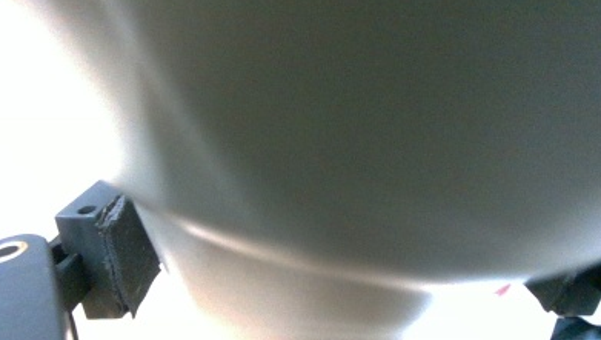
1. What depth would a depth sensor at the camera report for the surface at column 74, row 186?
17.8 cm
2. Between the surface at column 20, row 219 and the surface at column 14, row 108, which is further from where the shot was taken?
The surface at column 14, row 108
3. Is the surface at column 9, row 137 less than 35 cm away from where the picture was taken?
Yes
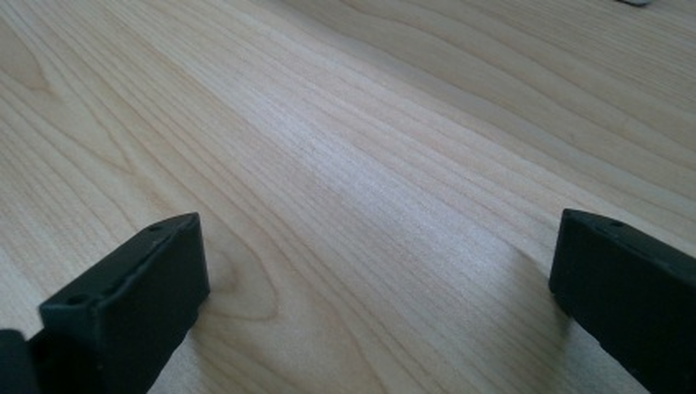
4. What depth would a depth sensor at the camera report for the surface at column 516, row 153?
11.6 cm
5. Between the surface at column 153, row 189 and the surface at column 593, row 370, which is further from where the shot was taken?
The surface at column 153, row 189
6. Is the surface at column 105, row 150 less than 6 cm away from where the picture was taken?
No
